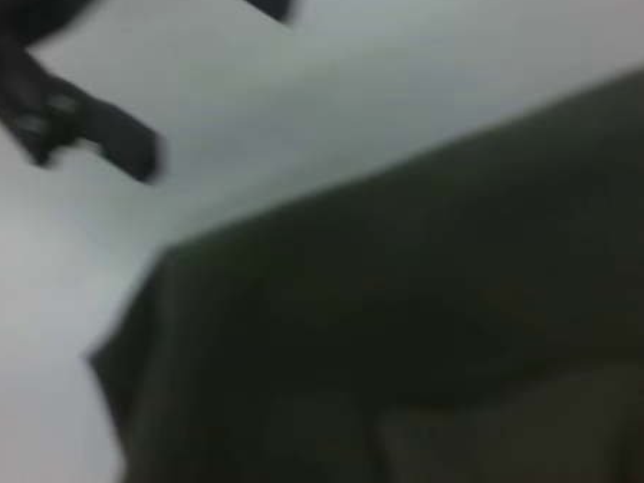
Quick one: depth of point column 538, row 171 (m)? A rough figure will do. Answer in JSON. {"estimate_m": 0.36}
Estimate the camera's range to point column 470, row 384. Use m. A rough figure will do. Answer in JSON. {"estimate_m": 0.33}
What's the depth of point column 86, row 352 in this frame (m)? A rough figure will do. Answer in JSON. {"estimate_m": 0.36}
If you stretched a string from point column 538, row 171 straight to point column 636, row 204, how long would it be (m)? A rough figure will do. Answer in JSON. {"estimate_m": 0.04}
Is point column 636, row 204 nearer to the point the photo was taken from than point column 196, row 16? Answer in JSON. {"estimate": true}
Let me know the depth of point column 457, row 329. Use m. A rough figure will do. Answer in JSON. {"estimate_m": 0.34}
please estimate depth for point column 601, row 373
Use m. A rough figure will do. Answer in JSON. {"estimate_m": 0.33}
